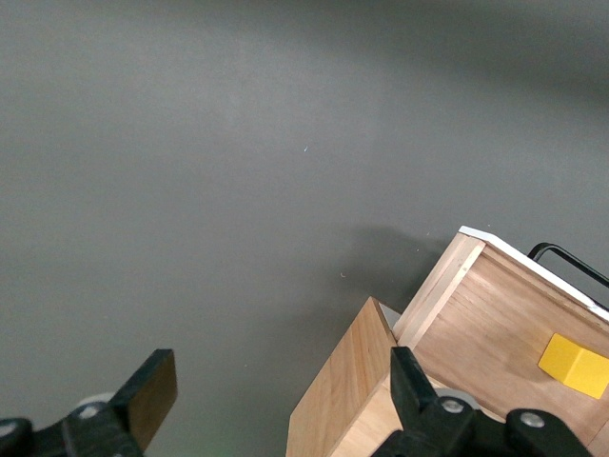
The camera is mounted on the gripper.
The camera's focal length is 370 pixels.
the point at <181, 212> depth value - 57.5 centimetres
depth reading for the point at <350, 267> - 58.3 centimetres
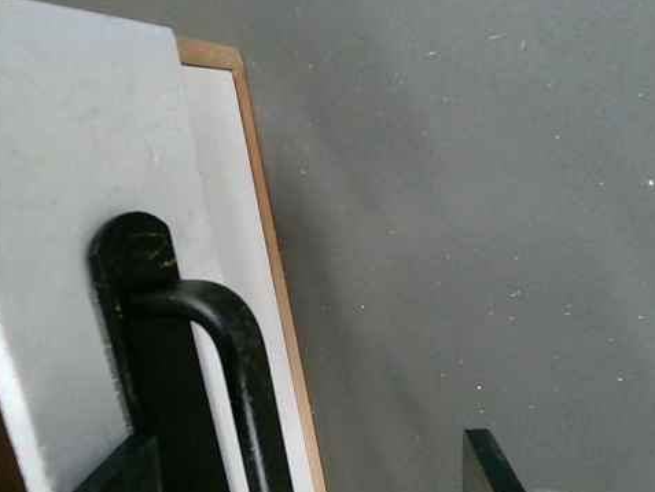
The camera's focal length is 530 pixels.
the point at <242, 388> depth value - 13.4 centimetres
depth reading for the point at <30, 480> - 12.8 centimetres
